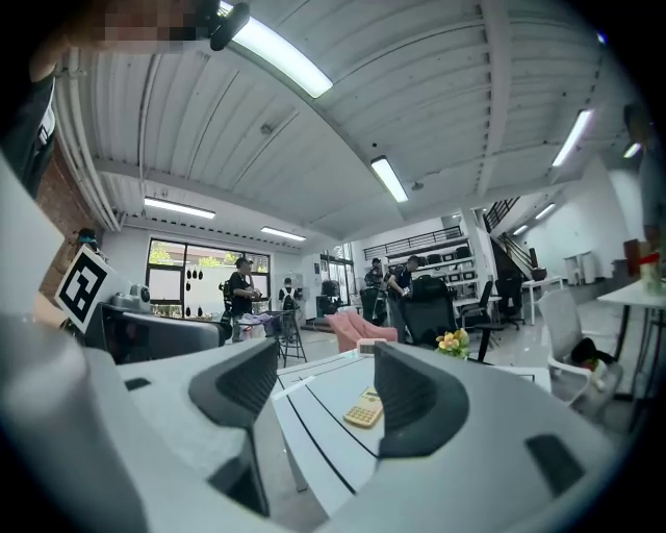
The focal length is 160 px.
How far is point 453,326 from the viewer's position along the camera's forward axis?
981 millimetres

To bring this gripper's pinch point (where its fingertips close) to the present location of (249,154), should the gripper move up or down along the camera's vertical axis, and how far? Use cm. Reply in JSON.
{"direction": "up", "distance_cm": 149.4}

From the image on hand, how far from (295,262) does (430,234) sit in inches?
168.79

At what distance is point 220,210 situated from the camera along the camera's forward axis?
264.4 cm

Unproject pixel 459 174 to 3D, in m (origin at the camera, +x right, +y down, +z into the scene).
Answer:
(2.449, -1.679, 2.087)

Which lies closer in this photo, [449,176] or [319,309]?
[449,176]

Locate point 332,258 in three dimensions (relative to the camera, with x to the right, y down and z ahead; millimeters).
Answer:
(256, -263, 5162)

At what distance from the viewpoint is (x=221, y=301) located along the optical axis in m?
3.772

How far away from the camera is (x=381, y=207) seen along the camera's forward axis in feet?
10.590

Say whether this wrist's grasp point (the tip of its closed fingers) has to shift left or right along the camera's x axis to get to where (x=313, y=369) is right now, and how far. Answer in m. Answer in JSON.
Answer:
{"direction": "left", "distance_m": 0.038}

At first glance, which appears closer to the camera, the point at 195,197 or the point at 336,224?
the point at 195,197

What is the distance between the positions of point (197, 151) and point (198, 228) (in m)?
2.461

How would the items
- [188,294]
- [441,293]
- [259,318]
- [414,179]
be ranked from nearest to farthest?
[441,293] → [259,318] → [414,179] → [188,294]

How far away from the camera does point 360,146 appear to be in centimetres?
174.5

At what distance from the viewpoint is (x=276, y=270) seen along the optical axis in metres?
4.957

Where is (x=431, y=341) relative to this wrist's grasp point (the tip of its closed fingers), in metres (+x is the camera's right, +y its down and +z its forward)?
(0.800, 0.507, 0.864)

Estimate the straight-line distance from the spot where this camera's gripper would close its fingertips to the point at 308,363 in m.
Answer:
0.671

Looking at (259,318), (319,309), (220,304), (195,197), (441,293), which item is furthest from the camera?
(319,309)

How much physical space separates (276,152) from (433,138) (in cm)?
209.8

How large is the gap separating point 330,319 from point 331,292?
332.7cm

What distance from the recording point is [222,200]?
2.233 m

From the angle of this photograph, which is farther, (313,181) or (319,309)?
(319,309)

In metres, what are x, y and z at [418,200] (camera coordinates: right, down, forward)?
(2.074, -1.461, 3.005)

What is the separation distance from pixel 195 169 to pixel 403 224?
4.356m

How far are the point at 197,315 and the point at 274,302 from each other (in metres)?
2.260

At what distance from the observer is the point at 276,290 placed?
4.883m

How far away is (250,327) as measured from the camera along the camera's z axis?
1.696 m
